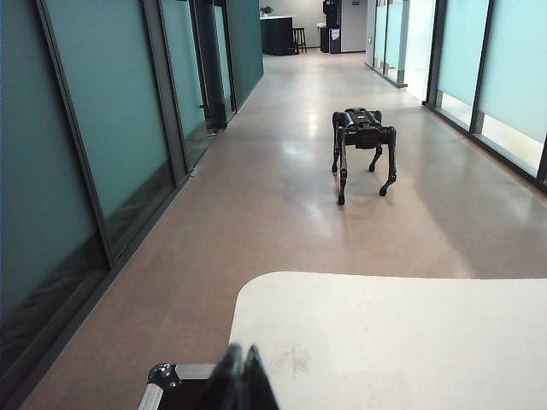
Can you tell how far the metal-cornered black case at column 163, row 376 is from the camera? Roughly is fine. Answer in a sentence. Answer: Relative to the camera, the metal-cornered black case at column 163, row 376 sits at a depth of 0.5 m.
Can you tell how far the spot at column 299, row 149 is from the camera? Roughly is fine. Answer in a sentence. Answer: Relative to the camera, the spot at column 299, row 149 sits at a depth of 2.9 m.
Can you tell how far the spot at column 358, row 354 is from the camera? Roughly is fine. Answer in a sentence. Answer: Relative to the camera, the spot at column 358, row 354 sits at a depth of 0.3 m.
